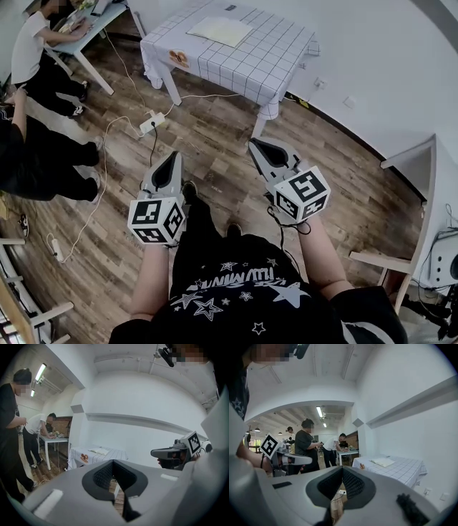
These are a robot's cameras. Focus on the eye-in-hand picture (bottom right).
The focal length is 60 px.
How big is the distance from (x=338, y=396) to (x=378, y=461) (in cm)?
171.8

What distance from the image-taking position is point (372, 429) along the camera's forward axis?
131.7 centimetres

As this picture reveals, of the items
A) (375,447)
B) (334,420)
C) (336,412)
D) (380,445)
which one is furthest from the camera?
(334,420)

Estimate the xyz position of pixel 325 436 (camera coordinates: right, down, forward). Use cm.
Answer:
(-169.2, 16.2, 548.3)

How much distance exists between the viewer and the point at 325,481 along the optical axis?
58 mm

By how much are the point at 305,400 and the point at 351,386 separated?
4.770ft

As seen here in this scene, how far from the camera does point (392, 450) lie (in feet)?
2.601

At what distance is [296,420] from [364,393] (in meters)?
5.761

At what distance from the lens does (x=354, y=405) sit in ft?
5.017

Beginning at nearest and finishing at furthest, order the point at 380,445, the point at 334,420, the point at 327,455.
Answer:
the point at 380,445 → the point at 327,455 → the point at 334,420

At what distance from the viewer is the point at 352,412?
1.669 metres

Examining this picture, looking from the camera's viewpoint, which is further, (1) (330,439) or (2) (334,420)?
(2) (334,420)

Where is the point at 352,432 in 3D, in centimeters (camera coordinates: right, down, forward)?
(36.6, -10.2, 233.3)

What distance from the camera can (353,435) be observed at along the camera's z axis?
2.572 metres

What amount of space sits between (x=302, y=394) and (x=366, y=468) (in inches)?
87.15

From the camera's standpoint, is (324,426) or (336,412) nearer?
(336,412)

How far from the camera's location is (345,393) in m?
1.507

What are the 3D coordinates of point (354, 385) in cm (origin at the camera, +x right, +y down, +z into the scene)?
(37.2, -172.7, 163.9)

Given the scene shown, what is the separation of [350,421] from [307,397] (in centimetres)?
185.1

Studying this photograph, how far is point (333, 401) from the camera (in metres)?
1.466

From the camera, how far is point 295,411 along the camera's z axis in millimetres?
3303

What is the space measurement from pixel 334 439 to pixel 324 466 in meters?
1.471

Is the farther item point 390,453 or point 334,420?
point 334,420
